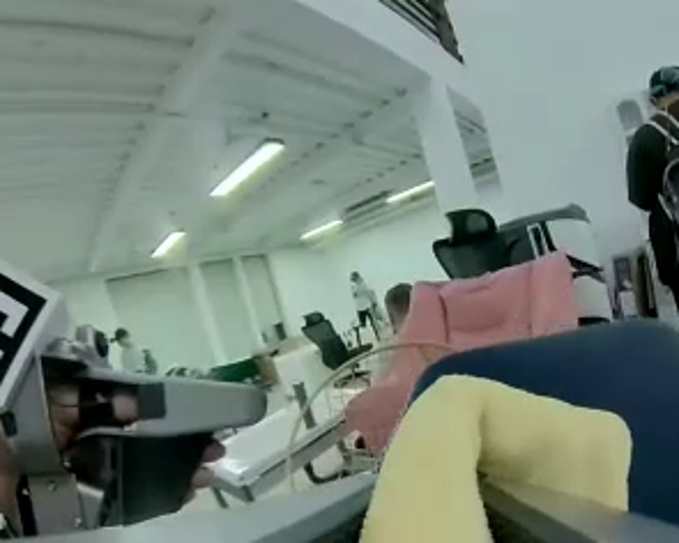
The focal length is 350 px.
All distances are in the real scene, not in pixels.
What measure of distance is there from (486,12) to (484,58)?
52.5cm

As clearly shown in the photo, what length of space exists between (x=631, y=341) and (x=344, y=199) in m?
5.234

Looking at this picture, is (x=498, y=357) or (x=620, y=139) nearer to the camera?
(x=498, y=357)

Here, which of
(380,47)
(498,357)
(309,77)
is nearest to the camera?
(498,357)

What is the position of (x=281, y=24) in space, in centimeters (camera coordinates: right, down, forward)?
(-36.6, -130.9, 168.9)

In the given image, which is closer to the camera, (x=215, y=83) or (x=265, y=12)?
(x=265, y=12)

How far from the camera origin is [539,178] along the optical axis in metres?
2.652

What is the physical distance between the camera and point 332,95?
2881 mm

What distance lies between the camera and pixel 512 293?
3.618 feet

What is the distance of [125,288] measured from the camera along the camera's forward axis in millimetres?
5327

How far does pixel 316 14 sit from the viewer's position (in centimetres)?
165.9

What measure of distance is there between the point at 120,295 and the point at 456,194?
17.156 feet

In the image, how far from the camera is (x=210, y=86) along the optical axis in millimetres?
2348

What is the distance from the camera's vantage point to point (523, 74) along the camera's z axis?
2.623 metres

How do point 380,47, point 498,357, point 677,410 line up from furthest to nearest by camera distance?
1. point 380,47
2. point 498,357
3. point 677,410

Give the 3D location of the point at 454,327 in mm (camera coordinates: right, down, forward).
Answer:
(438, 219, 1264)

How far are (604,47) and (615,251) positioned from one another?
71.66 inches

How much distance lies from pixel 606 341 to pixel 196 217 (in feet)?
16.800

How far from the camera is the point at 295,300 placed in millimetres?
6194

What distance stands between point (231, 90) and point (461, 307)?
2319 mm

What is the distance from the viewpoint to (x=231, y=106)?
8.749 ft

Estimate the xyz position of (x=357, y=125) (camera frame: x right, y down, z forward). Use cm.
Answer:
(14.3, -149.4, 343.5)

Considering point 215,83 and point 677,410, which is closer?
point 677,410
